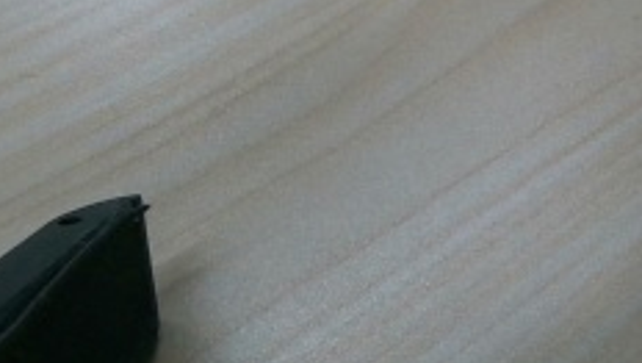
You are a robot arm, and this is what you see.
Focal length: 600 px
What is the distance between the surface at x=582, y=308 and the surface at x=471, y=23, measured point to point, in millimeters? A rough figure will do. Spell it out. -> sixty-three millimetres
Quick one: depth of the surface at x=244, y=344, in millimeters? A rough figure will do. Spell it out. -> one hundred millimetres
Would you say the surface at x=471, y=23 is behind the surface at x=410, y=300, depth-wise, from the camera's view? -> yes
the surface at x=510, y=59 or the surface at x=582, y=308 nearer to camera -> the surface at x=582, y=308
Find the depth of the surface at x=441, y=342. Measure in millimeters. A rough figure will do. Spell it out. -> ninety-six millimetres
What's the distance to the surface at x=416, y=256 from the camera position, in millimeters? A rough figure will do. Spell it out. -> one hundred three millimetres
